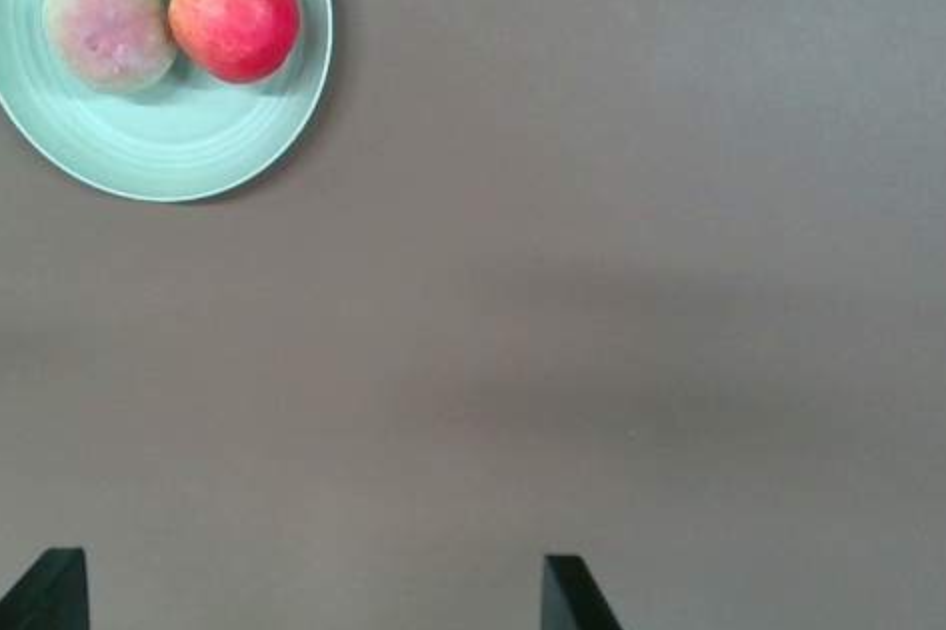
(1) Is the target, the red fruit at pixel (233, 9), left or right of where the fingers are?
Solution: left
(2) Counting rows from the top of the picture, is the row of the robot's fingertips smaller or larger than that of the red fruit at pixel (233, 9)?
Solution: larger
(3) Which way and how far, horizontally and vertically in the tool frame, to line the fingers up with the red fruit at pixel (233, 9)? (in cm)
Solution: 6.6 centimetres left, 18.5 centimetres up
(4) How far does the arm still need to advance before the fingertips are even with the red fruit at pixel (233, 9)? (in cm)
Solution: about 30.1 centimetres
